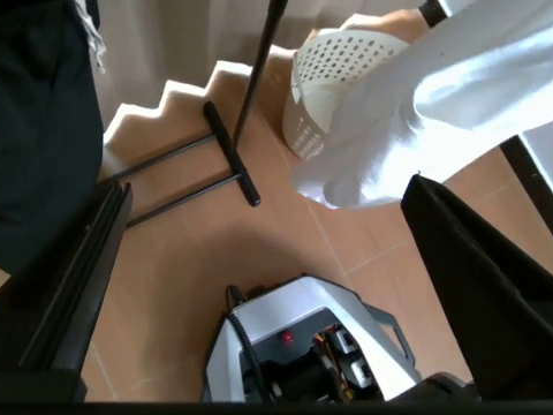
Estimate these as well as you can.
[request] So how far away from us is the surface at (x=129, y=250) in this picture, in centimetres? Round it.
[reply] 119 centimetres
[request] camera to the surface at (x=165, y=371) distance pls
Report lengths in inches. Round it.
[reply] 45 inches
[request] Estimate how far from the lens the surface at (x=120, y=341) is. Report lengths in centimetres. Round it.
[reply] 113 centimetres
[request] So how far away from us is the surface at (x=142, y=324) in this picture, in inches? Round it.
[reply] 46 inches
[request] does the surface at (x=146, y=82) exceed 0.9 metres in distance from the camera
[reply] yes
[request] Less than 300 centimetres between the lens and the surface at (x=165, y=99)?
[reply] yes
